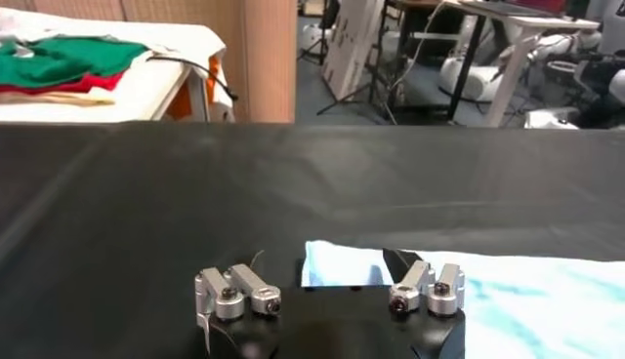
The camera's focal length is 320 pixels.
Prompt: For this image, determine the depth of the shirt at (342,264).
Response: 10.0 inches.

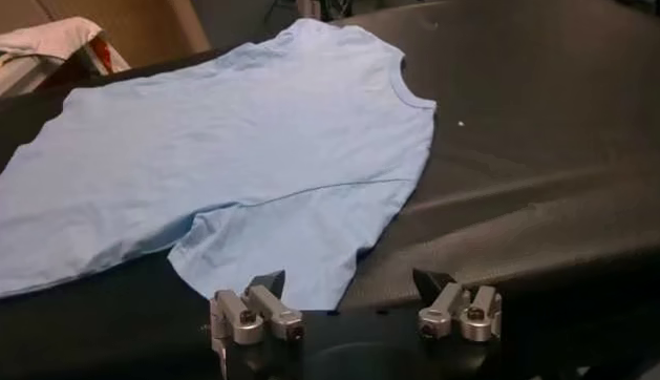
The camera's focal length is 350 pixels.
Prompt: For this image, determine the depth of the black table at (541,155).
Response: 13.2 inches.

